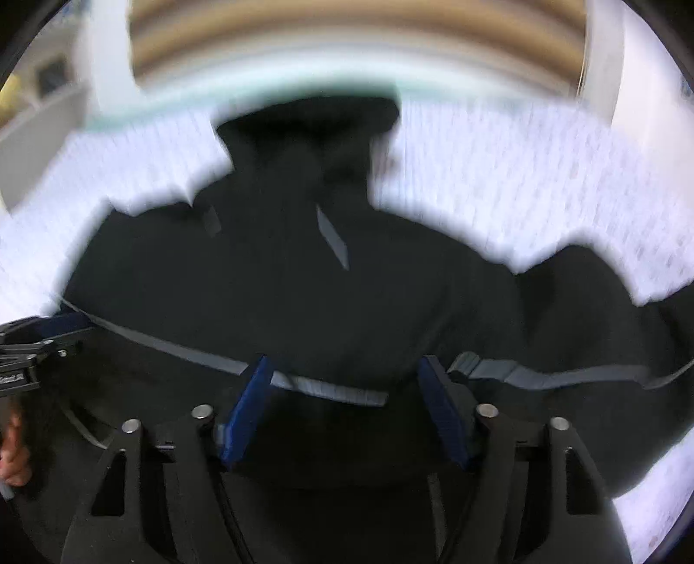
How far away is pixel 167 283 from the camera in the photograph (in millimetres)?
243

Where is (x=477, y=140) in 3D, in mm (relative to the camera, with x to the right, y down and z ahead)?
(272, -302, 438)

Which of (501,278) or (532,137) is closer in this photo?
(501,278)

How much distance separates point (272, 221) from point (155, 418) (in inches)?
9.23

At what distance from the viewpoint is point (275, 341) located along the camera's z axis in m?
0.207

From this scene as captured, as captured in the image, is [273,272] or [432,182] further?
[432,182]

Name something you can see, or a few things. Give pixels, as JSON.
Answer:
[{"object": "wooden slatted headboard", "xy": [347, 39]}, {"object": "shelf", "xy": [39, 87]}]

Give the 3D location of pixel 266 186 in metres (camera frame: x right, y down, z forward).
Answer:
(-0.103, -0.134, 0.323)

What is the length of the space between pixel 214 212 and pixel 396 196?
0.246 m

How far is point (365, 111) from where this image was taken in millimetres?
312

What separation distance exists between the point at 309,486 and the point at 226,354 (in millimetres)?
120

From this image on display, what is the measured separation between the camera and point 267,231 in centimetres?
28.2

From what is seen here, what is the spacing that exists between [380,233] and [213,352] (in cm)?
19.8

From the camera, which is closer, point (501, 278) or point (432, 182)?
point (501, 278)

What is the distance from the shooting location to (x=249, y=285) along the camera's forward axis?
24.2cm

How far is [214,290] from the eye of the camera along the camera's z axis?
240 millimetres

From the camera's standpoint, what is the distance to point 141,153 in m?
0.499

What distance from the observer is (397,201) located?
343 mm
